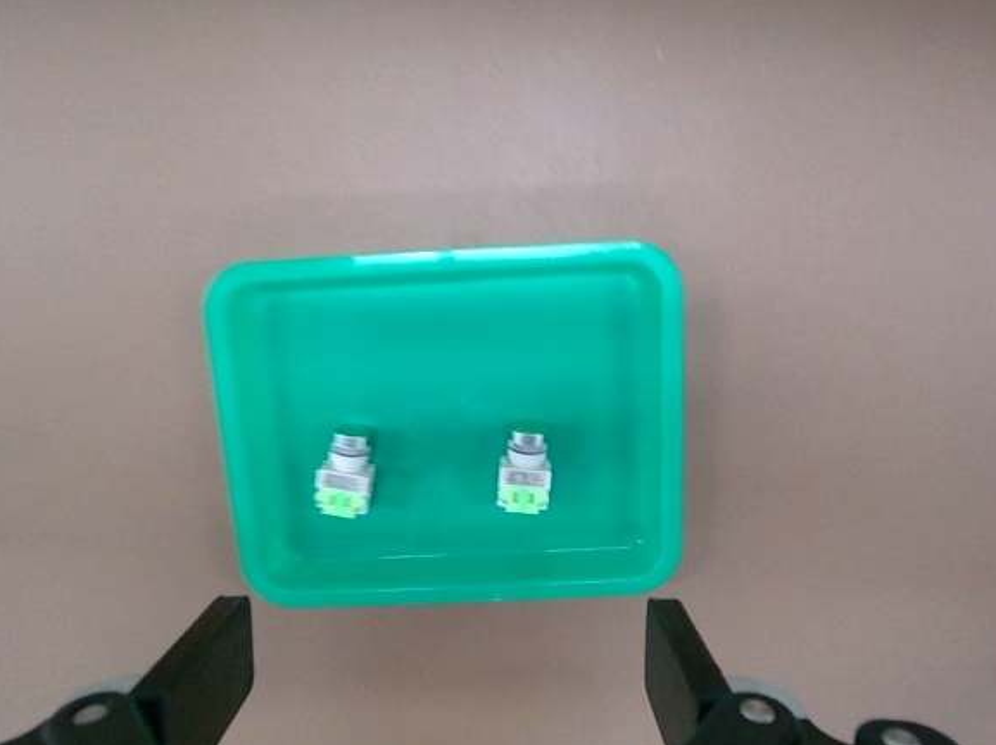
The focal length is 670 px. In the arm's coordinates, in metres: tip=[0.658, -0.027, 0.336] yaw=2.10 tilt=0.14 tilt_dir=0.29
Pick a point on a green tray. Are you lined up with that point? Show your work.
Green tray: at (432, 349)
Where the gripper would land: (495, 341)
Gap right in the picture ≈ -0.047 m
Gap up in the picture ≈ -0.005 m
Picture right, in the arm's axes = (cos(yaw), sin(yaw)) = (cos(2.10), sin(2.10)) = (-0.505, 0.863)
Picture up, in the arm's axes = (-sin(yaw), cos(yaw)) = (-0.863, -0.505)
Move = gap right × picture right + gap up × picture up = -0.047 × (-0.505, 0.863) + (-0.005) × (-0.863, -0.505) = (0.028, -0.038) m
Target = tip + move = (0.658, -0.027) + (0.028, -0.038) = (0.686, -0.065) m
Length of the move = √(0.028² + (-0.038)²) = 0.047 m
Lined up (within 0.02 m)? 0.047 ≥ 0.02, so no
